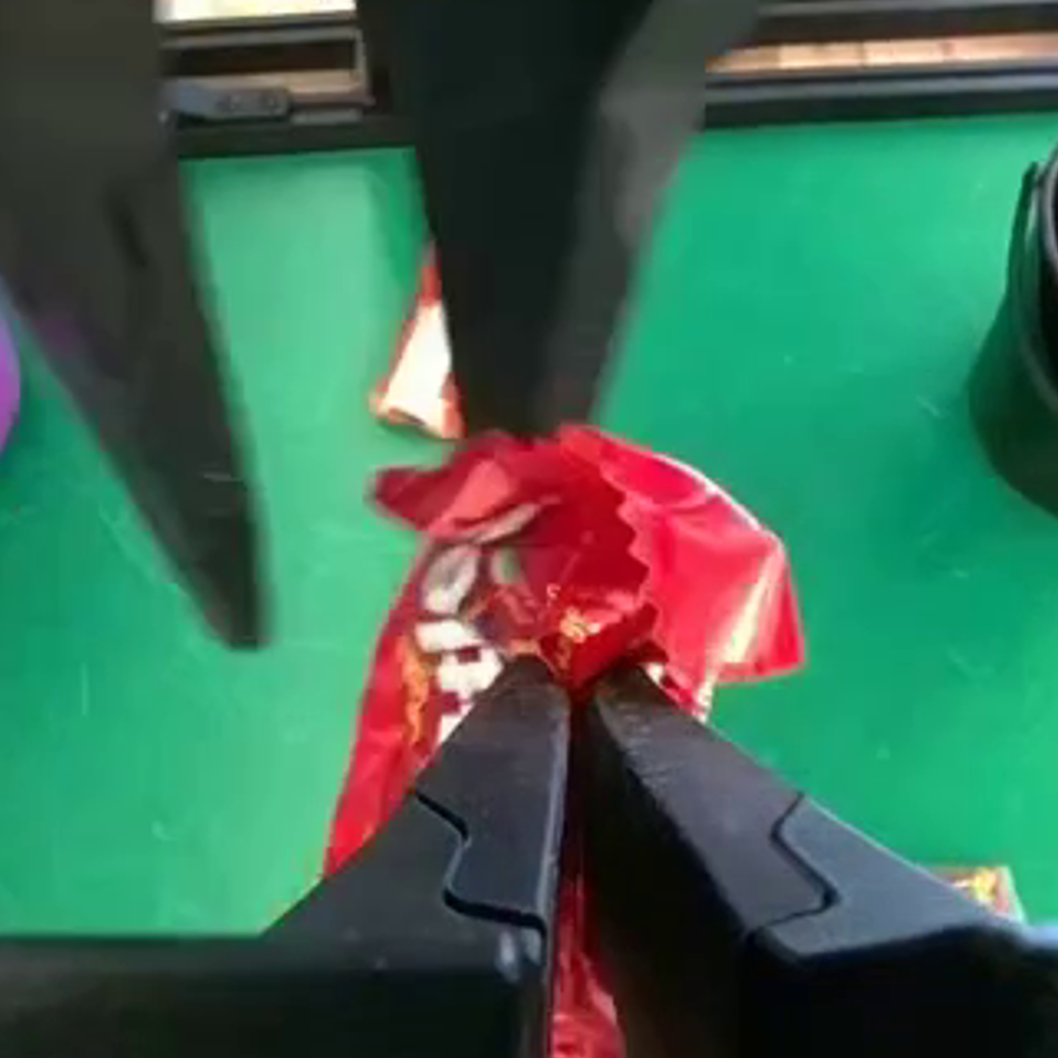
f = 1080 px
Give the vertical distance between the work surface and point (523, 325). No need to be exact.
about 31cm
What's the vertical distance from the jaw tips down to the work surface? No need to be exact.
about 30cm
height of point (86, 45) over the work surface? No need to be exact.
about 35cm
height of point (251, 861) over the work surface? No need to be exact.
about 0cm
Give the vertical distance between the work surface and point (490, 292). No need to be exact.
about 31cm
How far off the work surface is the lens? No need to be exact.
about 41cm
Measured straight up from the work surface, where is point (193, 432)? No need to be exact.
about 32cm
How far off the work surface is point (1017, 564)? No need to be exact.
about 0cm
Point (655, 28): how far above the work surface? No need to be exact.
about 33cm
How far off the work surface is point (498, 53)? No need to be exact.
about 32cm
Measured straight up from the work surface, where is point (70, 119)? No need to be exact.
about 35cm
